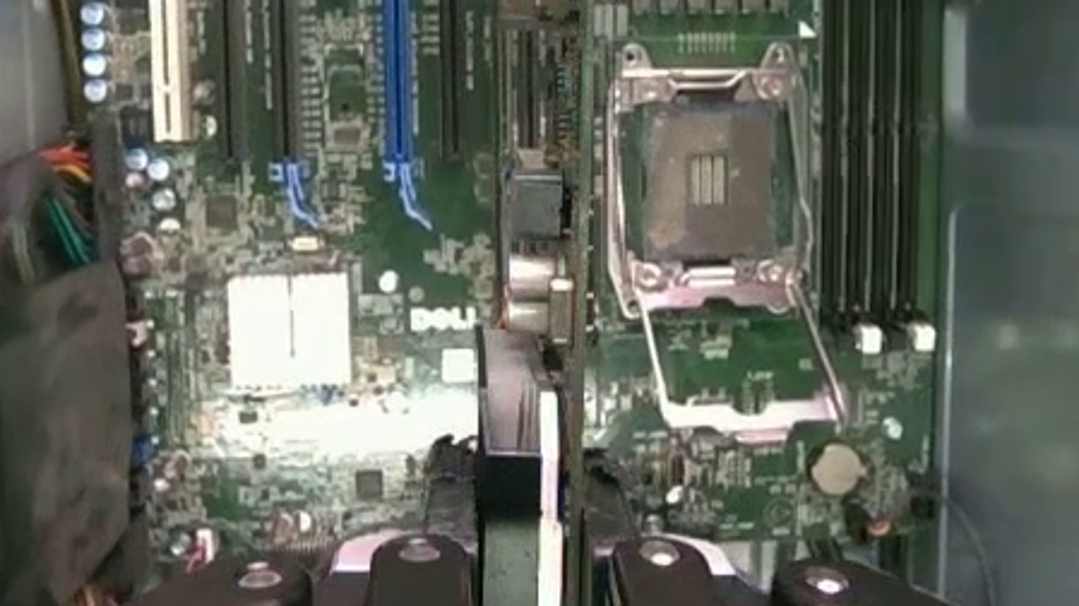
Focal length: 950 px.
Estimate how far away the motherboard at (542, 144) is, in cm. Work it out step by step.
Actual size ≈ 30.3 cm
Endpoints: (125, 163), (934, 128)
Apparent size = √((934 - 125)² + (163 - 128)²) = 810 px
Depth = focal length · actual size / apparent size = 950 · 30.3 / 810 = 35.5 cm
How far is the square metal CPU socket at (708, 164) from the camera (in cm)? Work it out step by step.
Actual size ≈ 5.9 cm
Endpoints: (707, 261), (710, 105)
Apparent size = √((710 - 707)² + (261 - 105)²) = 156 px
Depth = focal length · actual size / apparent size = 950 · 5.9 / 156 = 35.9 cm
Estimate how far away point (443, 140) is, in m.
0.347
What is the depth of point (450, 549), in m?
0.108
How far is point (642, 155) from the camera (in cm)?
35.5
